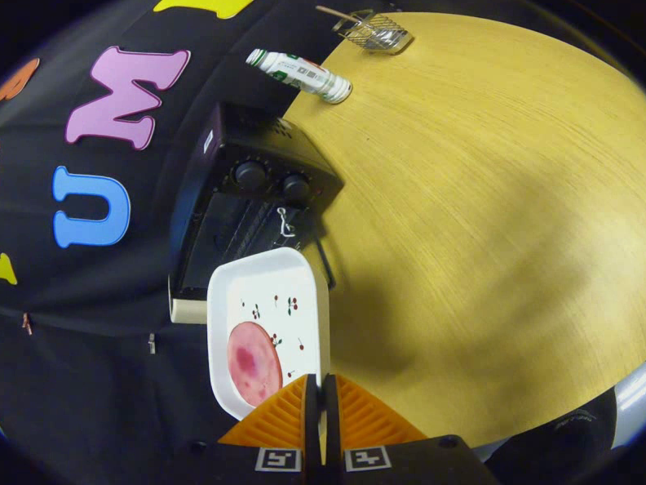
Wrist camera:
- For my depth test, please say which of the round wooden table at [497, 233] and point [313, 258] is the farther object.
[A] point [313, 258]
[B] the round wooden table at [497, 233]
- A
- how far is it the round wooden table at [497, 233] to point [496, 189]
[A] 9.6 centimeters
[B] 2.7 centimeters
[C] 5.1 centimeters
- C
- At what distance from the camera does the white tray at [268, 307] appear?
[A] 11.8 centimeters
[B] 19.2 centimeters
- B
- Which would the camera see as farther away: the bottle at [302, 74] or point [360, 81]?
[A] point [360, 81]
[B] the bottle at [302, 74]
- A
